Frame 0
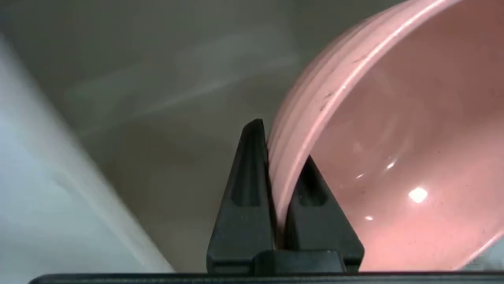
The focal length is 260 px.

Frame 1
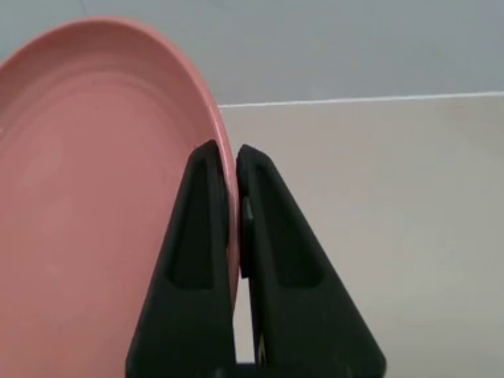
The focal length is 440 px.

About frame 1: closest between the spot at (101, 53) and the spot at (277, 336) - the spot at (277, 336)
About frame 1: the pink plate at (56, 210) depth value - 15.8 cm
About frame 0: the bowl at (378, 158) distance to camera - 16.3 cm
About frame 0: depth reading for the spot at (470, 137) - 14.3 cm
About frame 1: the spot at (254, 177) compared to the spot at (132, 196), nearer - the spot at (254, 177)
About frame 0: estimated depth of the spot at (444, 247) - 14.7 cm
